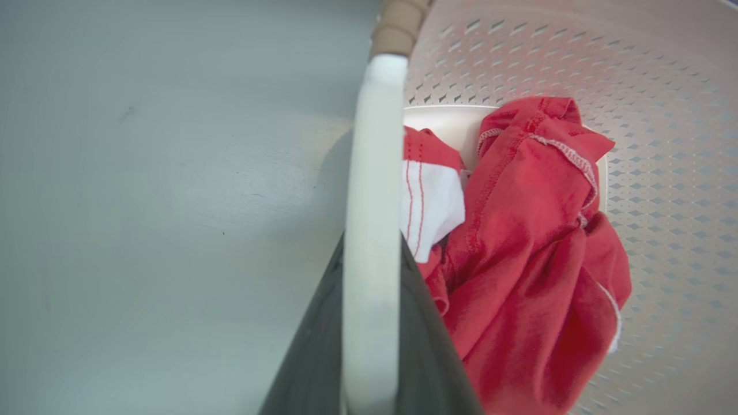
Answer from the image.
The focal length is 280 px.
shallower of point x=471, y=218 and point x=328, y=38:
point x=471, y=218
point x=273, y=246 camera range (centimeters):
20.4
point x=165, y=271 vs point x=452, y=263 nearer:
point x=452, y=263
point x=165, y=271 → point x=273, y=246 length (centimeters):
7.2
estimated depth of point x=274, y=169 (centimeters):
20.2
range to point x=198, y=260 (centimeters):
19.3
line length point x=471, y=218 to point x=198, y=260 (centimeters):
18.0
